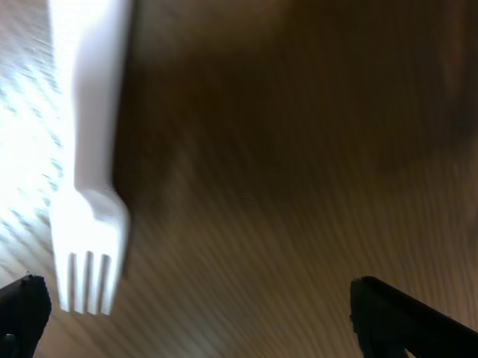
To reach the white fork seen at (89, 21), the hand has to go left.
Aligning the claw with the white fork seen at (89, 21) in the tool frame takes 2.8 centimeters left and 7.2 centimeters up.
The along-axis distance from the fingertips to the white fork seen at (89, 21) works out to 2.7 centimeters.
